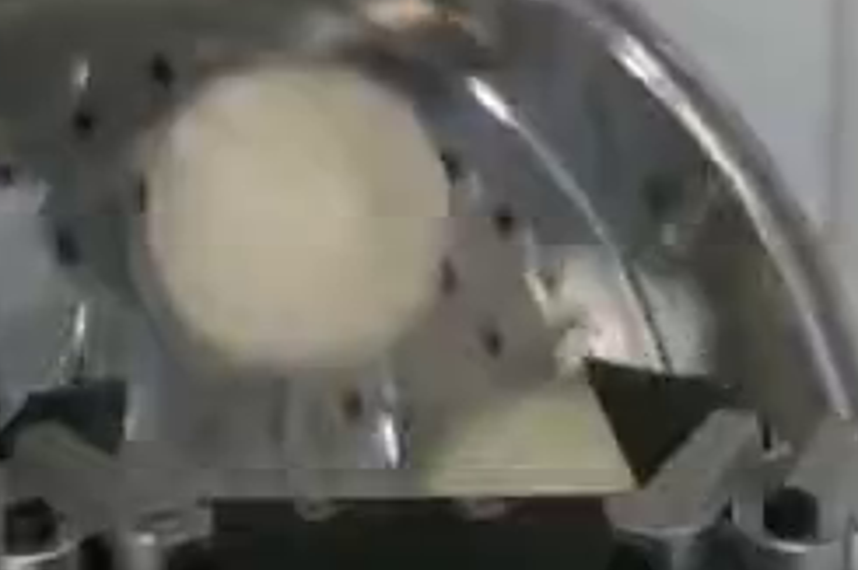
Tell me the width of the baozi seen at (x=292, y=204) in the real world. -> roughly 7.1 centimetres
How far away does the baozi seen at (x=292, y=204) sit from the point where this was shot? -> roughly 25.1 centimetres
